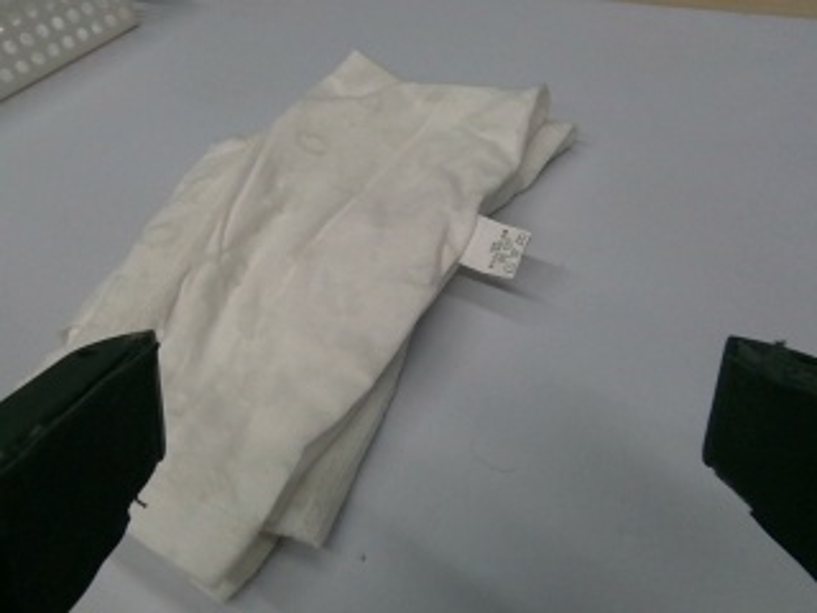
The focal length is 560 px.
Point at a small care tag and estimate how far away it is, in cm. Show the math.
Pixel: (501, 249)
Opposite edges: (472, 241), (520, 257)
Span in pixels = √((520 − 472)² + (257 − 241)²) = 51 px
True span ≈ 2.0 cm
Depth = focal length × true span ÷ span in pixels = 560 × 2.0 ÷ 51 = 22.0 cm
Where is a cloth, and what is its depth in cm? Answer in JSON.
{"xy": [307, 317], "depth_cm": 20.7}
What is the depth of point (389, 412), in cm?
19.5
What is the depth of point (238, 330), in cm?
21.4
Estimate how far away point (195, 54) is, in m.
0.426
